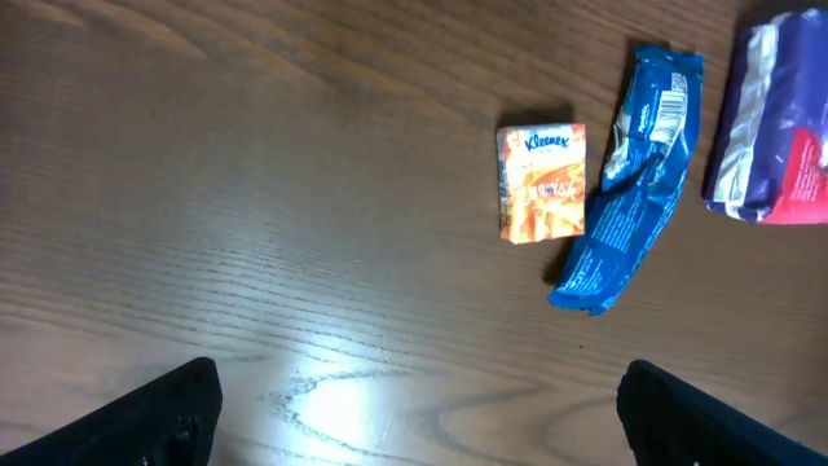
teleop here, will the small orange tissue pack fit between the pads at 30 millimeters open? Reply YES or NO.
NO
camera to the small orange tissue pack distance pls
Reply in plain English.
From the look of it, the small orange tissue pack is 261 millimeters from the camera.
